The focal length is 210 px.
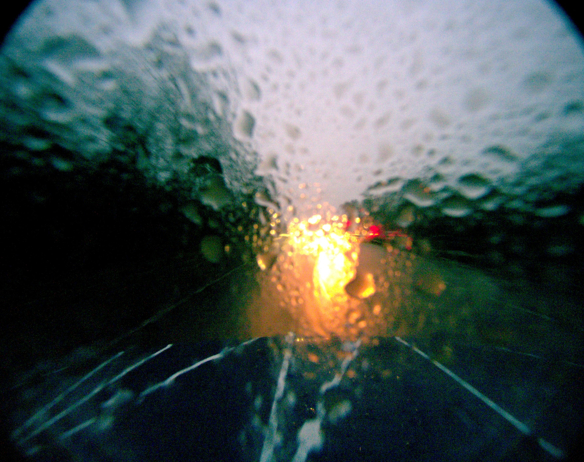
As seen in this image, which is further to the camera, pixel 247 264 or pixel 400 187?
pixel 400 187

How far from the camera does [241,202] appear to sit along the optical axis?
5313cm

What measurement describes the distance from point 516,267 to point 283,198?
39237 mm

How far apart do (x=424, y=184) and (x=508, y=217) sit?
969 inches

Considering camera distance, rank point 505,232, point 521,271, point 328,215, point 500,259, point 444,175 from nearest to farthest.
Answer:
point 328,215
point 521,271
point 500,259
point 505,232
point 444,175

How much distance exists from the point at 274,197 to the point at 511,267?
39539mm

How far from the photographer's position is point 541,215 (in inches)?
965

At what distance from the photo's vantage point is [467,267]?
30.9ft

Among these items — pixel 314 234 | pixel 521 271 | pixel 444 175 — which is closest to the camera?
pixel 314 234

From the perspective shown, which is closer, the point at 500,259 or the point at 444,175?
the point at 500,259

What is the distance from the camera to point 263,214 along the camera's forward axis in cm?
5510

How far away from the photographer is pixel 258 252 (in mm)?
16206

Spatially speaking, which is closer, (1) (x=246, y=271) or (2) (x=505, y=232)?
(1) (x=246, y=271)

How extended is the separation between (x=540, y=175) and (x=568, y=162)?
4.62m

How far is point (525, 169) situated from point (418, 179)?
89.4 ft

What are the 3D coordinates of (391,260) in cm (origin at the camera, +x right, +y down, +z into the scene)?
(541, 150, 1123)

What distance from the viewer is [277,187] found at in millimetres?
45848

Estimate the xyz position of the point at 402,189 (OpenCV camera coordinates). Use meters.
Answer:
(32.41, -12.91, 60.62)

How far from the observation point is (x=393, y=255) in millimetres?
13573

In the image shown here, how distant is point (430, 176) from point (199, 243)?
55337mm

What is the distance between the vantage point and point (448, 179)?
48134 mm

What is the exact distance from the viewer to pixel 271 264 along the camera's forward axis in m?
10.5

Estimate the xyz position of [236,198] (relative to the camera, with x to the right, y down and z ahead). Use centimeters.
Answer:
(-1499, -913, 5465)
